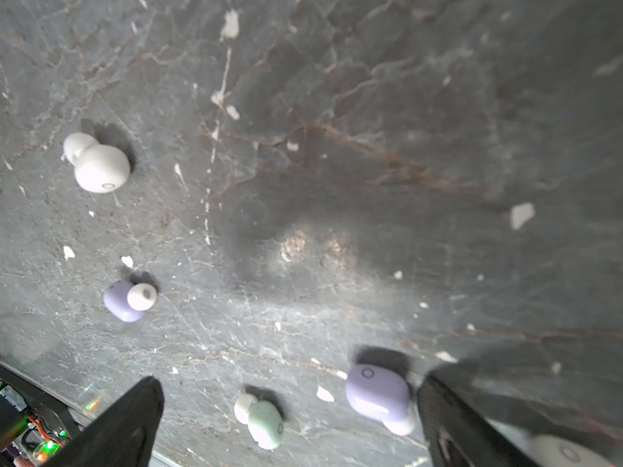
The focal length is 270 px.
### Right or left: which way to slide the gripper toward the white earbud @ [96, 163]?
Left

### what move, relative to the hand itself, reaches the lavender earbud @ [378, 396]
Right by 3.1 cm, down by 0.1 cm and back by 0.2 cm

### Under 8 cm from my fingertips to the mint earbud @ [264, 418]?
Yes

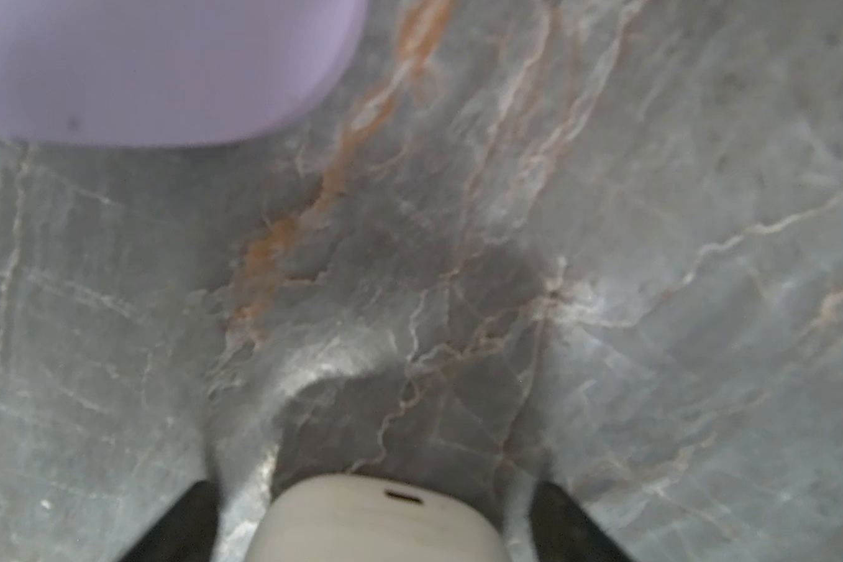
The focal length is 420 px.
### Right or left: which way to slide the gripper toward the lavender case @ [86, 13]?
Left

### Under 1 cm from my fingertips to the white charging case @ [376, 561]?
No

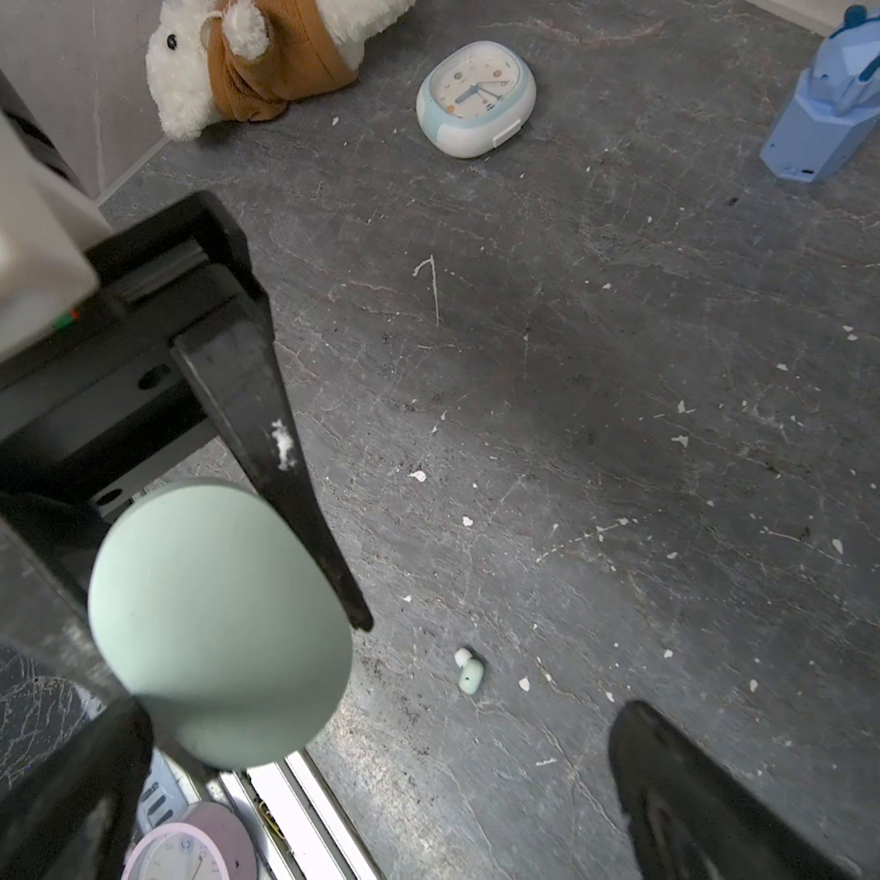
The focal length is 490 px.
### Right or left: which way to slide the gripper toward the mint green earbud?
Right

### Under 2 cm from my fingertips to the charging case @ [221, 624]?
No

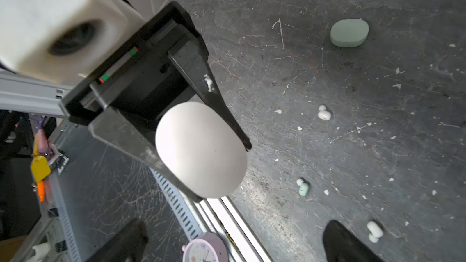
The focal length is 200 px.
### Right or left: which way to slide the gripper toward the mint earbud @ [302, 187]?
Right

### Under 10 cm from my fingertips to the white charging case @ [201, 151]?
Yes

